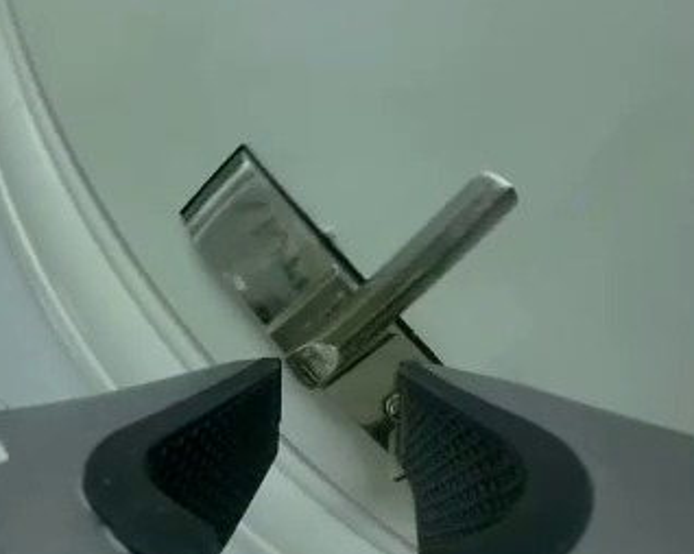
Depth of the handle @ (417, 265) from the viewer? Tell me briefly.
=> Seen from the camera, the handle @ (417, 265) lies at a depth of 0.137 metres.
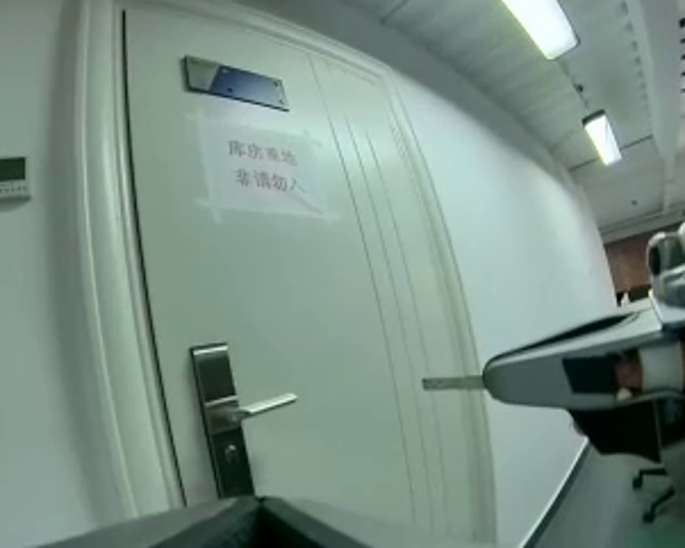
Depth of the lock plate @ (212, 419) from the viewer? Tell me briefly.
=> Seen from the camera, the lock plate @ (212, 419) lies at a depth of 0.504 metres.
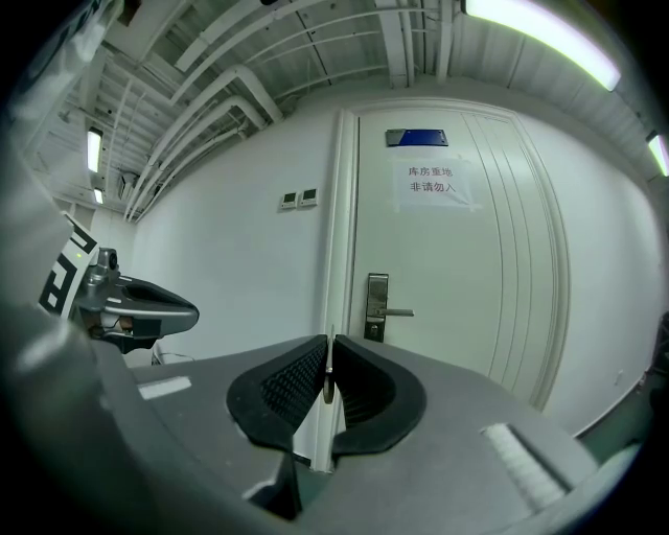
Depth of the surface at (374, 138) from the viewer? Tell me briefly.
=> Seen from the camera, the surface at (374, 138) lies at a depth of 0.615 metres.
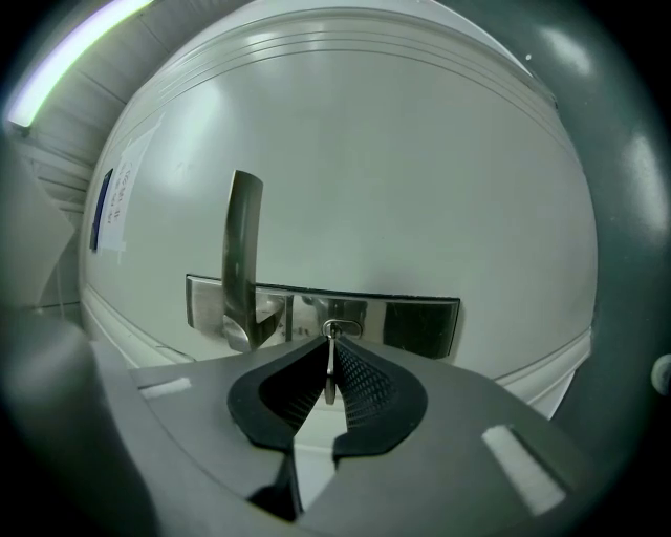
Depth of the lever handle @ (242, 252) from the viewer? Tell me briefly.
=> Seen from the camera, the lever handle @ (242, 252) lies at a depth of 0.099 metres.
